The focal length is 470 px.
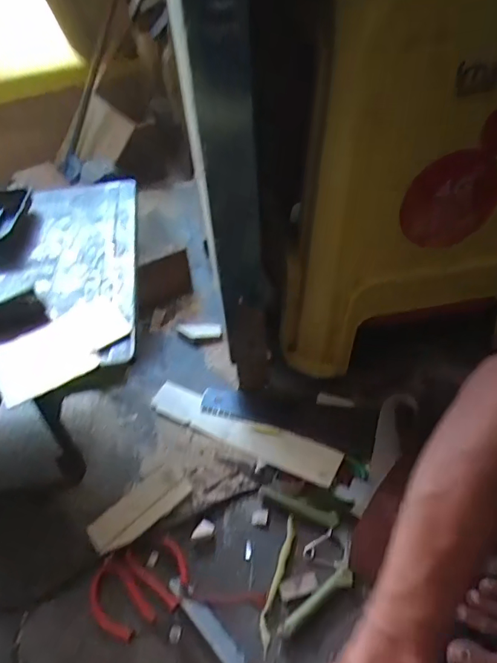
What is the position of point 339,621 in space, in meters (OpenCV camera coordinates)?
(0.095, 0.302, 0.493)

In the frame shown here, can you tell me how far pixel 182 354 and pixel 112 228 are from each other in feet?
0.82

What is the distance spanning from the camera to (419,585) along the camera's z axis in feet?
1.09

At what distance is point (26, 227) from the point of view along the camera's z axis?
0.57 meters

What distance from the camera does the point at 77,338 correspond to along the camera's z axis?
0.43 meters

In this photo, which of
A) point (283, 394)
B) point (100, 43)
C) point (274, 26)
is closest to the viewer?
point (274, 26)

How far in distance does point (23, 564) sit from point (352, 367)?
470 mm

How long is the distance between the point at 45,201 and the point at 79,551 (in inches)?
17.04

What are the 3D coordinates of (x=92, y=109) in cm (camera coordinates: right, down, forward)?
(-37.9, -53.9, 115.1)

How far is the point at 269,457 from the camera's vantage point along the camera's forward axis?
59.8 cm

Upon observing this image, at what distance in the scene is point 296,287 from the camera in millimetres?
630

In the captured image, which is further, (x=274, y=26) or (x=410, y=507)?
(x=274, y=26)

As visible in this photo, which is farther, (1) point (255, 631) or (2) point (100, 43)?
(2) point (100, 43)

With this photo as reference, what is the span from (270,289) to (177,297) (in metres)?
0.26

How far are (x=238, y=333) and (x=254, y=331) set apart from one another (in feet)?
0.07

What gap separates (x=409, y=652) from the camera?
33.1cm

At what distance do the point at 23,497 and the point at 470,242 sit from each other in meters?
0.62

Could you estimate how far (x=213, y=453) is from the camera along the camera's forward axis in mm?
606

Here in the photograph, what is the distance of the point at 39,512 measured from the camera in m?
0.56

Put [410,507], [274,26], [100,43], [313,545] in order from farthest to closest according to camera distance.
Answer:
[100,43] → [313,545] → [274,26] → [410,507]

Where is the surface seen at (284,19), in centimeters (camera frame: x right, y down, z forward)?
(3.3, -28.4, 43.1)

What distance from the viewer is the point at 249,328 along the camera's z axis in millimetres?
610
